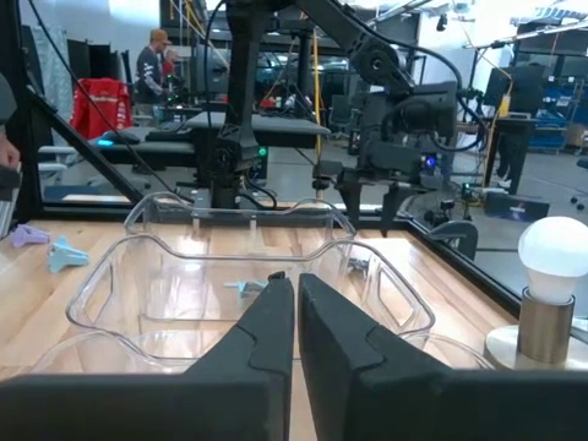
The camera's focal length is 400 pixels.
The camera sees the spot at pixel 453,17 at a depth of 4350 mm.
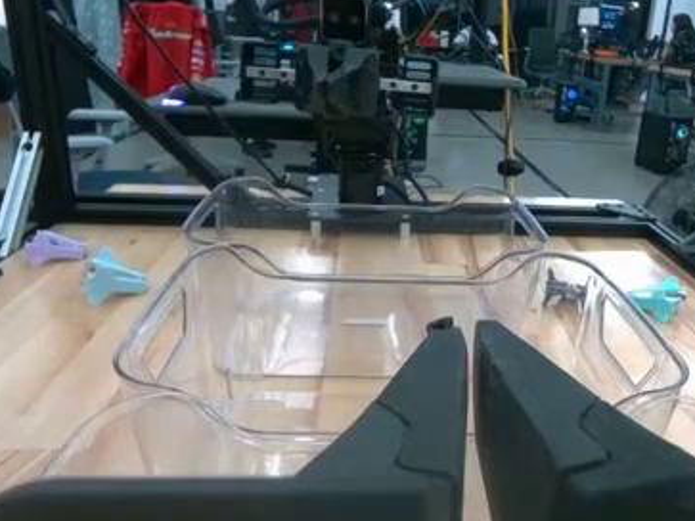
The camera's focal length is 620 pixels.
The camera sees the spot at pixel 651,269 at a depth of 654 mm.
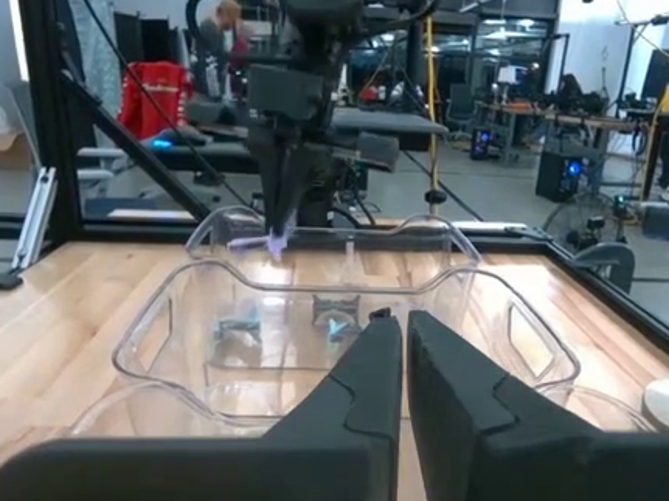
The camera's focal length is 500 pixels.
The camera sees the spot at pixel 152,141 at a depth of 1175 mm.
